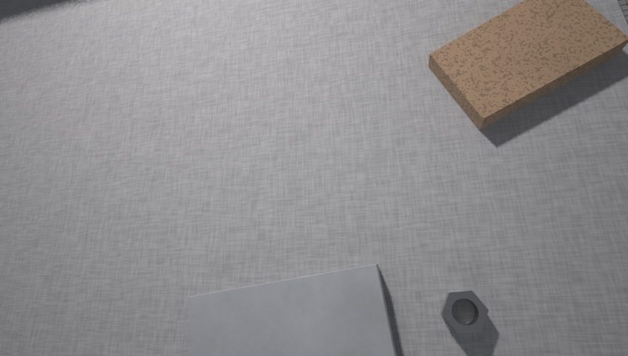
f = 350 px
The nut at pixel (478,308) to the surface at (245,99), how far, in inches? 13.3 in
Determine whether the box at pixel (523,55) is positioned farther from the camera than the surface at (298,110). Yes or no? No
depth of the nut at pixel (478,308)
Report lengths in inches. 11.3 in
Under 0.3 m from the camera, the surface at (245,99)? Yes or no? No
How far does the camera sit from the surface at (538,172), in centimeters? 32.4 cm
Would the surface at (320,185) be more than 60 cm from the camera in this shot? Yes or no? No
